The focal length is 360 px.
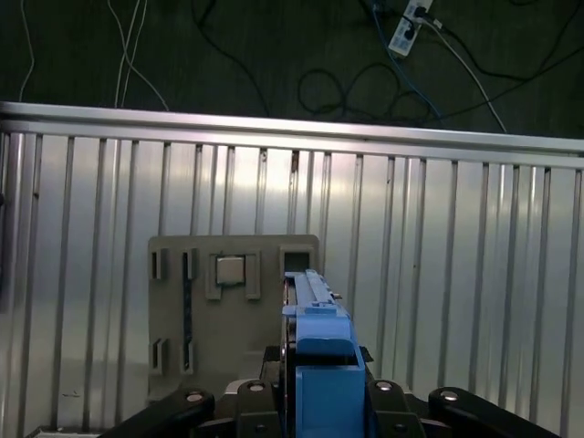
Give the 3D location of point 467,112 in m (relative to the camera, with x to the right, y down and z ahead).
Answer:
(0.643, -0.400, 1.301)

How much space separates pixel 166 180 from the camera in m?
0.452

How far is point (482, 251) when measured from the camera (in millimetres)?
454

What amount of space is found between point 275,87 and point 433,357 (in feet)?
3.547

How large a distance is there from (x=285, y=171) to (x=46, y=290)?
0.333 m

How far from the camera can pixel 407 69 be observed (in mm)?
1291

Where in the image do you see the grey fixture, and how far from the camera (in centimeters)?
(228, 301), 44.0 centimeters

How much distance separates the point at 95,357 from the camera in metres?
0.445

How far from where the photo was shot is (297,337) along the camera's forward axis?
0.404 feet

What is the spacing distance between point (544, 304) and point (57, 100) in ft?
5.013

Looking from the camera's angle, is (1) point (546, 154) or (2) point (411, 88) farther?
(2) point (411, 88)

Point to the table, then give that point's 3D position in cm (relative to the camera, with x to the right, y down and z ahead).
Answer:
(456, 274), at (21.0, 6.4, 45.3)

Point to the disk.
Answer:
[311, 301]

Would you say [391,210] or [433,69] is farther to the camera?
[433,69]

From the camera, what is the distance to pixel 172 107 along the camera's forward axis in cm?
128.0

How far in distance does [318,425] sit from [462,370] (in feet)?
1.363

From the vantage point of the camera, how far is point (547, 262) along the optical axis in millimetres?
455

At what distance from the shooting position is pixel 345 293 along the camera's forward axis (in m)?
0.449

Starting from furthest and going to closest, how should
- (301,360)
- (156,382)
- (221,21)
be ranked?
(221,21) > (156,382) > (301,360)

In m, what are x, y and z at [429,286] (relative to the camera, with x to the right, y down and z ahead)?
(0.175, 0.080, 0.452)
